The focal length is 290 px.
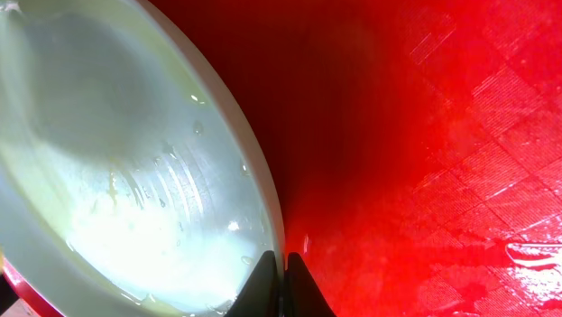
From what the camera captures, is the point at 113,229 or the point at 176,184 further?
the point at 113,229

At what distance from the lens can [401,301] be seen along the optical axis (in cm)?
10.0

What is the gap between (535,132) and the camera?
0.067 m

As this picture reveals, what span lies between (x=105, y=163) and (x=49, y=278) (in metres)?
0.099

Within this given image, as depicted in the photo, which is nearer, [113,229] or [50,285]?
[113,229]

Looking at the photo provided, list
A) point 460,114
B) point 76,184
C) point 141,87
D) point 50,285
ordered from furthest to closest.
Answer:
point 50,285 → point 76,184 → point 141,87 → point 460,114

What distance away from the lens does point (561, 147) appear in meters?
0.066

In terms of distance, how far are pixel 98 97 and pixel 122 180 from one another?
0.120 feet

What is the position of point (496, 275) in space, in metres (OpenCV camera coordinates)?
(0.062, 0.034, 0.084)

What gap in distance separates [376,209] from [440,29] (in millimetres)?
52

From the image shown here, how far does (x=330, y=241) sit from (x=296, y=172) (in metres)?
0.028

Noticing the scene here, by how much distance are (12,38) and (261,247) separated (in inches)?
5.25

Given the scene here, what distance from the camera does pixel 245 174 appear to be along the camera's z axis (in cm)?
9.8

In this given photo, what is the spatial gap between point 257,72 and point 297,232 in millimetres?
57

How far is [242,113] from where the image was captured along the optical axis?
0.094m

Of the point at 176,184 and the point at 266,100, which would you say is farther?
the point at 176,184

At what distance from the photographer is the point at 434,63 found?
6.9 centimetres

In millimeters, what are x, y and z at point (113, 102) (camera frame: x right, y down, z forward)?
(-64, -21, 111)

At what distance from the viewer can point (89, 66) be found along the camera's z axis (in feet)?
0.359

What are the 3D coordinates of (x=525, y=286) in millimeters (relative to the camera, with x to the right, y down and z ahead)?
(69, 36, 82)

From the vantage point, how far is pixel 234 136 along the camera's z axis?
0.094m

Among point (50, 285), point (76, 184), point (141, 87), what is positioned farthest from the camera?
point (50, 285)

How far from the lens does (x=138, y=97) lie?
0.105m
